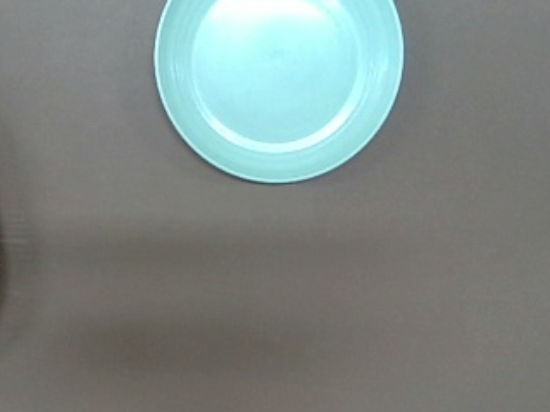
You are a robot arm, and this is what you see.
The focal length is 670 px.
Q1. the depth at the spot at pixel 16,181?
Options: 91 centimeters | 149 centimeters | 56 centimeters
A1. 56 centimeters

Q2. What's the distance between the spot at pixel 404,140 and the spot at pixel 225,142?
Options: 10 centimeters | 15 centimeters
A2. 15 centimeters

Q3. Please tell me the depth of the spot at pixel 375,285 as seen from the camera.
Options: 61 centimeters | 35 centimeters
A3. 61 centimeters

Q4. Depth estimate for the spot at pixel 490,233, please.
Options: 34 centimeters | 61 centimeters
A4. 61 centimeters

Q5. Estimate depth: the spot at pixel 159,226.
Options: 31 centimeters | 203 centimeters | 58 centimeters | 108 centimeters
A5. 58 centimeters

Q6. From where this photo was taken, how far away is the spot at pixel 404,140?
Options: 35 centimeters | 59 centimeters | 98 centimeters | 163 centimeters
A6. 59 centimeters

